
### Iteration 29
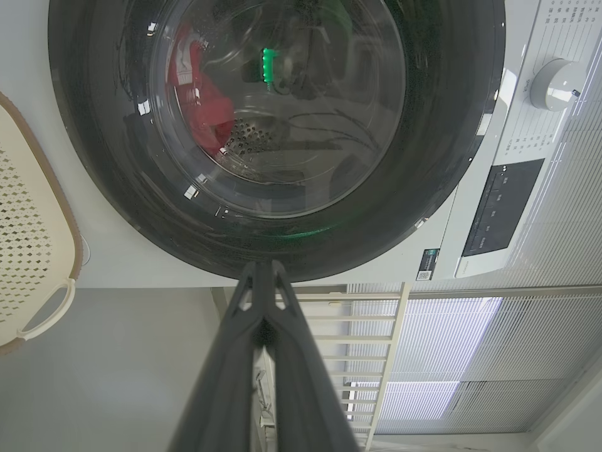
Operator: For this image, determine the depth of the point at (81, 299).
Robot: Approx. 63.8 centimetres
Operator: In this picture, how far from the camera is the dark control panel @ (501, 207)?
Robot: Approx. 47.5 centimetres
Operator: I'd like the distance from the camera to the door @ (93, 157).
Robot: Approx. 34.5 centimetres

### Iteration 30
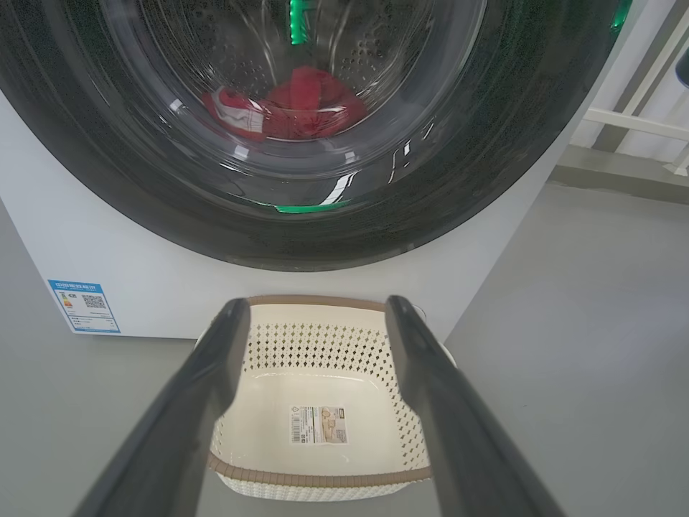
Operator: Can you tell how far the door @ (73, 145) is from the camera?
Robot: Approx. 28.0 centimetres
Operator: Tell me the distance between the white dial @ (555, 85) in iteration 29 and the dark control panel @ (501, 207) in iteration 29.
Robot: Approx. 17.2 centimetres
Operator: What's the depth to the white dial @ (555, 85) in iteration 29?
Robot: Approx. 36.8 centimetres

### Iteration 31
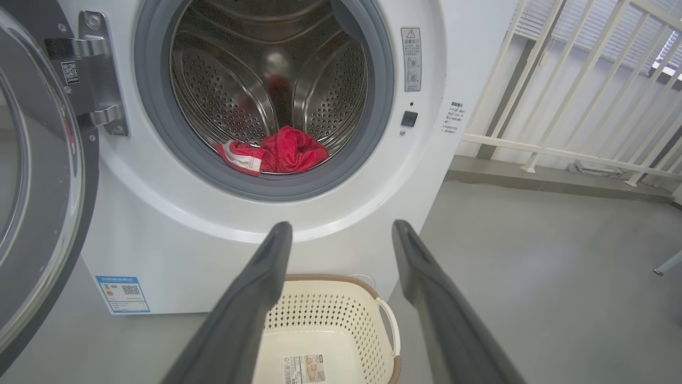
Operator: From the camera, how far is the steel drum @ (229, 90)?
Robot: Approx. 58.7 centimetres
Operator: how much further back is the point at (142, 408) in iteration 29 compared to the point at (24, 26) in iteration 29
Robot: Approx. 58.8 centimetres
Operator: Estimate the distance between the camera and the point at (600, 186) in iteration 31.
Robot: Approx. 143.6 centimetres
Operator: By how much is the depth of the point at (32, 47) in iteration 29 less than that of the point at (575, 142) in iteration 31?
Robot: 108.1 centimetres
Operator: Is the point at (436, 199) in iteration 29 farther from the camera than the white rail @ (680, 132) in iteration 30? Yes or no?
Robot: No
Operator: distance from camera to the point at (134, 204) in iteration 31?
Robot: Approx. 38.0 centimetres
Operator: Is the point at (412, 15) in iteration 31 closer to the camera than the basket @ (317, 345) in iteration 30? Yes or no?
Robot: Yes
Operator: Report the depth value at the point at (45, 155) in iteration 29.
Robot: Approx. 38.4 centimetres
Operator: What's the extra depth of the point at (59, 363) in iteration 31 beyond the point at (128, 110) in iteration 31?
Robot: Approx. 9.8 centimetres
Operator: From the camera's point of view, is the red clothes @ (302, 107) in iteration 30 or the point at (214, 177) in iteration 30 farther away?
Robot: The red clothes @ (302, 107) in iteration 30
